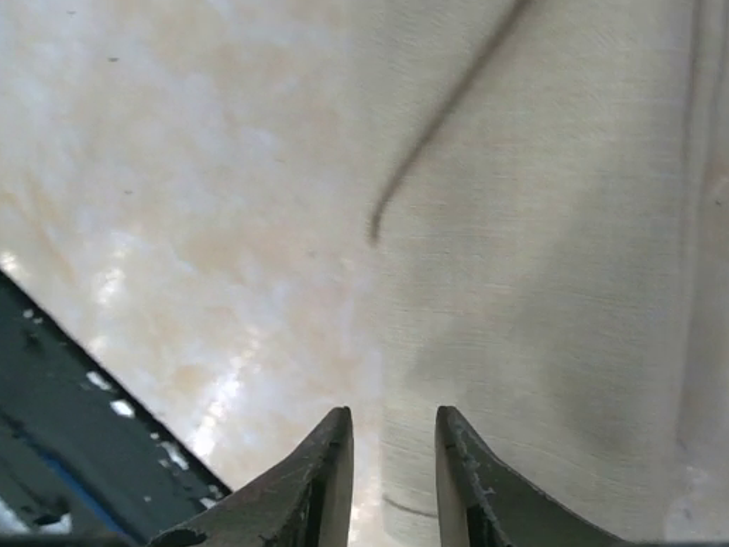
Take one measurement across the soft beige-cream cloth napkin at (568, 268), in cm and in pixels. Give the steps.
True size ≈ 7.8 cm
Edges: (382, 268), (693, 268)
Size in pixels = 693 − 382 = 311 px
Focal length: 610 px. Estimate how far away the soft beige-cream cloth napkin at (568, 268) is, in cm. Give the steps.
Depth = focal length × true size / size in pixels = 610 × 7.8 / 311 = 15.3 cm
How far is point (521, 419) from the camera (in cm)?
16.7
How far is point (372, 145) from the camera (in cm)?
15.9
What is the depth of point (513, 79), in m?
0.142
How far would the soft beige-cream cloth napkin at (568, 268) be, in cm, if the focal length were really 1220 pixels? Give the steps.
Depth = focal length × true size / size in pixels = 1220 × 7.8 / 311 = 30.6 cm
